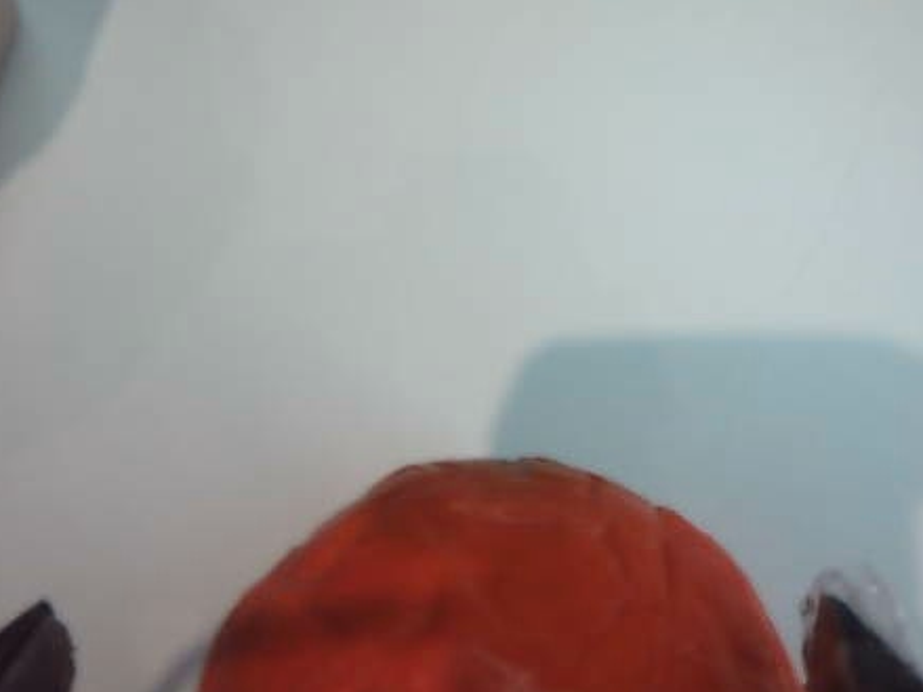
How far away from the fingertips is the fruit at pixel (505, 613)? Approximately 0.006 metres
